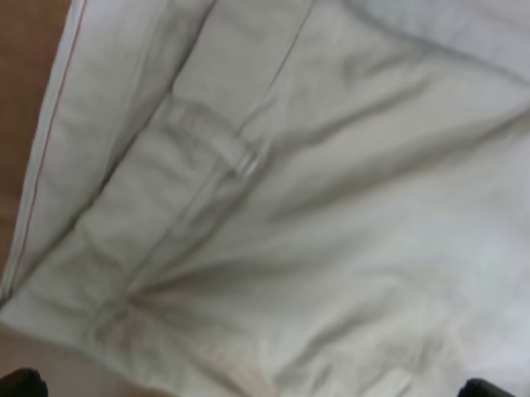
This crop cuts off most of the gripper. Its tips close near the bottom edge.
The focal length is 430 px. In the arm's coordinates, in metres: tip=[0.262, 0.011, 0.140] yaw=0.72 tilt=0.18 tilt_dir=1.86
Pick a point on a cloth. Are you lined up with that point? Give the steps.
Cloth: pixel (374, 228)
Going straight down, the gripper lands at: (232, 223)
Offset right in the picture ≈ 0.080 m
Offset up in the picture ≈ -0.004 m
Picture right, in the arm's axes = (cos(yaw), sin(yaw)) = (cos(0.72), sin(0.72)) = (0.752, 0.659)
Picture up, in the arm's axes = (-sin(yaw), cos(yaw)) = (-0.659, 0.752)
Move = offset right × picture right + offset up × picture up = 0.080 × (0.752, 0.659) + (-0.004) × (-0.659, 0.752) = (0.063, 0.050) m
New position = tip + move = (0.262, 0.011) + (0.063, 0.050) = (0.325, 0.061) m
Distance to move = √(0.063² + 0.050²) = 0.080 m
Lined up (within 0.02 m)? 0.080 ≥ 0.02, so no
